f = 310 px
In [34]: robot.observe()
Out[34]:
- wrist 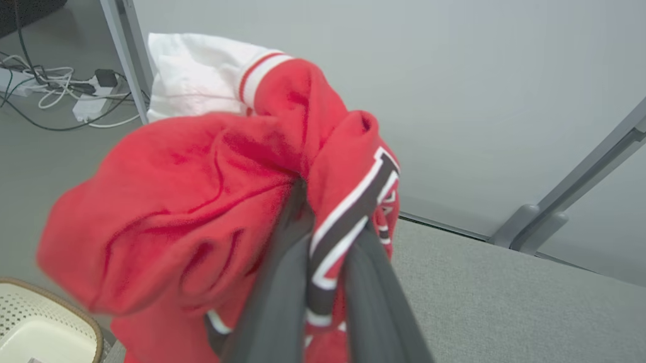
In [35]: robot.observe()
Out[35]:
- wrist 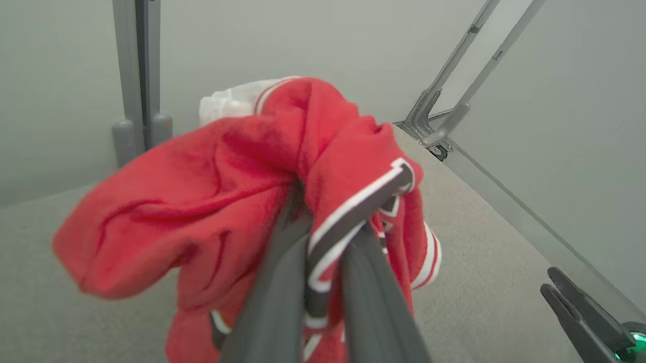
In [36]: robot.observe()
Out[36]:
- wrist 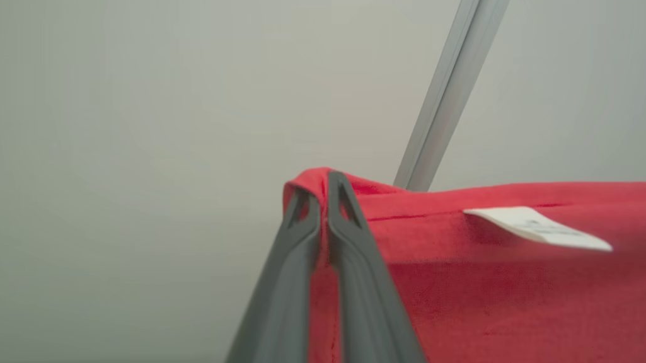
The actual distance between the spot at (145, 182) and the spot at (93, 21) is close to 20.4 centimetres.
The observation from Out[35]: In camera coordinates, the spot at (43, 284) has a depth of 26.6 centimetres.
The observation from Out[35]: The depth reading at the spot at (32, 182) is 55.9 centimetres.
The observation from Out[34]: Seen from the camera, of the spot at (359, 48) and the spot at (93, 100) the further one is the spot at (93, 100).
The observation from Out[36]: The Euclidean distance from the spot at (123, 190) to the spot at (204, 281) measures 19.2 centimetres.
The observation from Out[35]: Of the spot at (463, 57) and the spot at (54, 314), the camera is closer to the spot at (54, 314).
